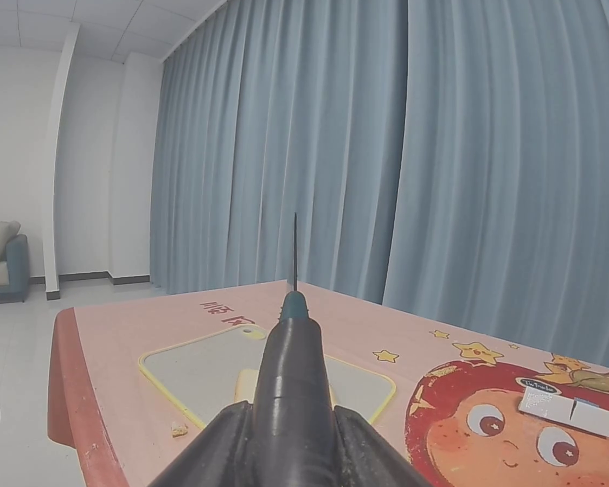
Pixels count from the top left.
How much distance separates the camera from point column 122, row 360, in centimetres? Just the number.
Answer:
27.9
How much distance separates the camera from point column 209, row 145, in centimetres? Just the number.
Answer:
214.8
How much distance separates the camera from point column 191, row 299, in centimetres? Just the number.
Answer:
54.7
